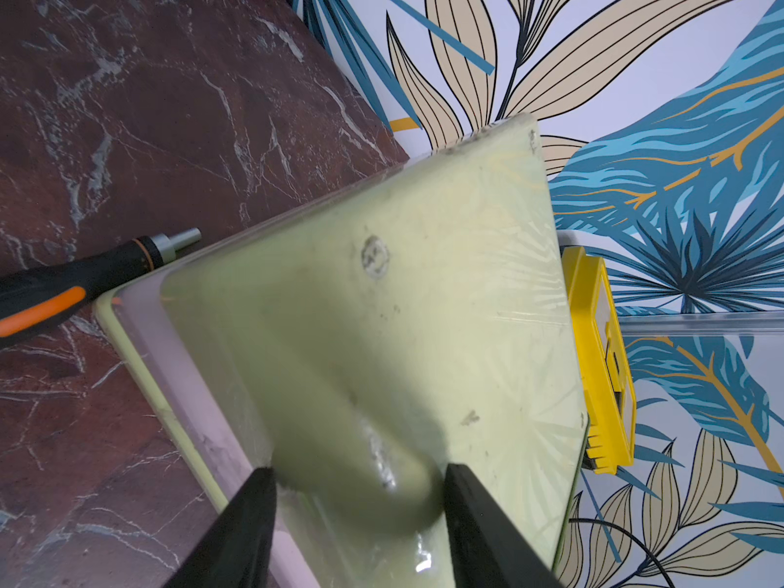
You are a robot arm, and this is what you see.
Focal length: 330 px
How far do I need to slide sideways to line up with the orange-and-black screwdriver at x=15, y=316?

left 7.1 inches

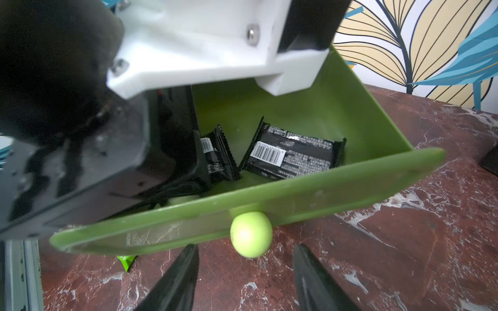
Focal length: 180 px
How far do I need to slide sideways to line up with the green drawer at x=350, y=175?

right 1.7 inches

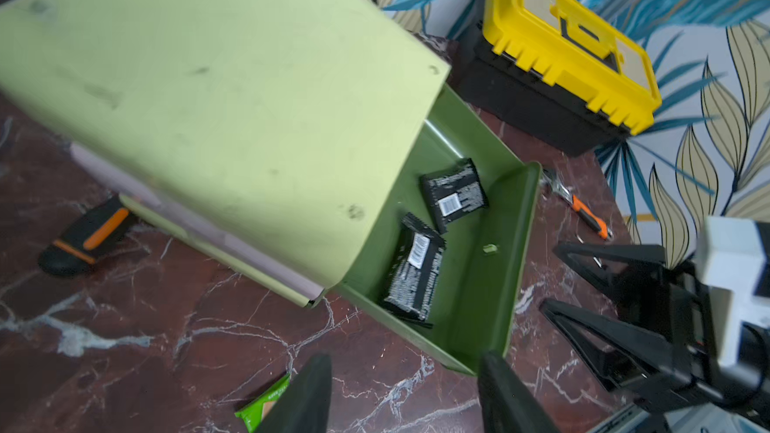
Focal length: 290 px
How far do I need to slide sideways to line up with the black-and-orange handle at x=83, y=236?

left 11.4 inches

